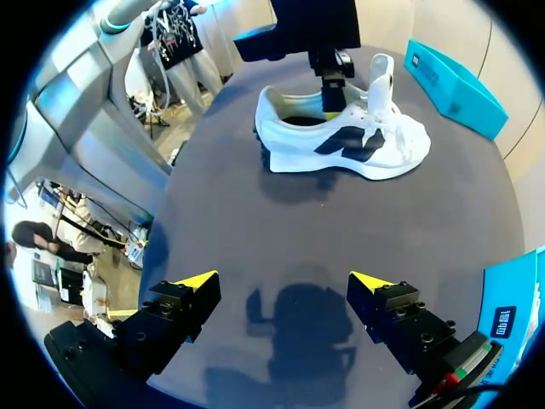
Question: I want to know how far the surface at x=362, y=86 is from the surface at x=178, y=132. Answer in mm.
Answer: They're about 1936 mm apart.

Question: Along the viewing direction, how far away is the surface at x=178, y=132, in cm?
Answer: Depth: 160.6 cm.

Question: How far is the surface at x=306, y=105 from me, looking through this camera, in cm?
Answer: The surface at x=306, y=105 sits about 22.9 cm away.

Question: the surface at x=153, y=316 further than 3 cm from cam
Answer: yes

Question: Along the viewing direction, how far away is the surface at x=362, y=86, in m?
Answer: Estimated at 0.357 m.

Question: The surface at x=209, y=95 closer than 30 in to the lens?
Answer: no

